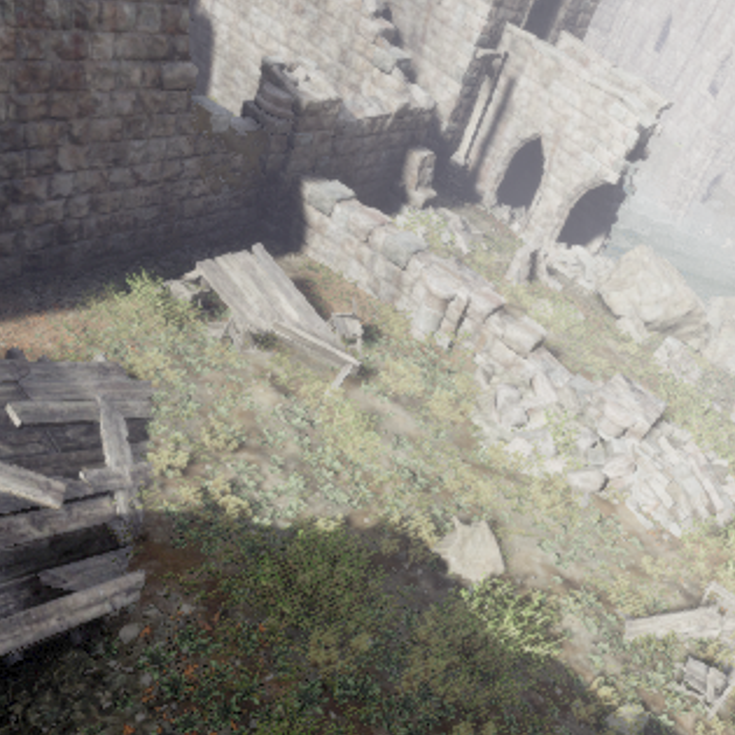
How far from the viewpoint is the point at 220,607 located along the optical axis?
31.9 ft

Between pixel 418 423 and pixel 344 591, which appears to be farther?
pixel 418 423

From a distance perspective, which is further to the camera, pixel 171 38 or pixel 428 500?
pixel 171 38

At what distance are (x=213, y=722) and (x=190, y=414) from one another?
18.0 feet

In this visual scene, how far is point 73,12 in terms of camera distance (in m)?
12.5

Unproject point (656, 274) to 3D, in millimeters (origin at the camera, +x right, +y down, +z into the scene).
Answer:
(8442, -2660, 20905)

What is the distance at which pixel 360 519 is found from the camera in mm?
11623

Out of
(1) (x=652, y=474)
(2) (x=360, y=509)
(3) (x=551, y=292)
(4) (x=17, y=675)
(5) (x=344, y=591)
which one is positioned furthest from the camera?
(3) (x=551, y=292)

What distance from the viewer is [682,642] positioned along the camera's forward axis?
35.8ft

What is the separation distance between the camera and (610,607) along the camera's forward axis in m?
11.2

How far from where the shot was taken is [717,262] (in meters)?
38.9

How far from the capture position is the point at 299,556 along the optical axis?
1067 centimetres

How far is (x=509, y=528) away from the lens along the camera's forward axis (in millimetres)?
12222

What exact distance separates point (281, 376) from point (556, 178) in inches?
570

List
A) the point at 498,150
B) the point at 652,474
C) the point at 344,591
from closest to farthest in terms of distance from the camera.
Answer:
the point at 344,591 < the point at 652,474 < the point at 498,150

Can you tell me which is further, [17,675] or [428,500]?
[428,500]

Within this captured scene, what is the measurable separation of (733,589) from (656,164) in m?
45.2

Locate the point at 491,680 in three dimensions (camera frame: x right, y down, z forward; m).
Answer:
(1.61, 4.03, 9.15)

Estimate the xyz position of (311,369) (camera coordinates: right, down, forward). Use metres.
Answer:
(-0.97, 0.11, 14.70)

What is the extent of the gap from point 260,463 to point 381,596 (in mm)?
3144

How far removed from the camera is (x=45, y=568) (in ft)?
30.2

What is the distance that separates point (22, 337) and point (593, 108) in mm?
17558

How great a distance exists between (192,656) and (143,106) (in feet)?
32.3
